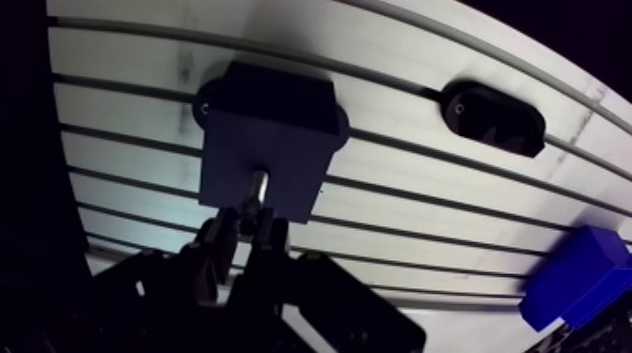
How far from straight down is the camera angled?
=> about 40°
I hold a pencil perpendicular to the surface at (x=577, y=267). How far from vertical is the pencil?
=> about 90°
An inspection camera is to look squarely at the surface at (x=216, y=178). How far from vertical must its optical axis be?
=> about 1°
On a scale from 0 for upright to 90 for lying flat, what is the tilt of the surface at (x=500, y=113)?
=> about 15°
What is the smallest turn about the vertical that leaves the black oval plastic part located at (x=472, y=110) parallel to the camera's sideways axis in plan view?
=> about 3°
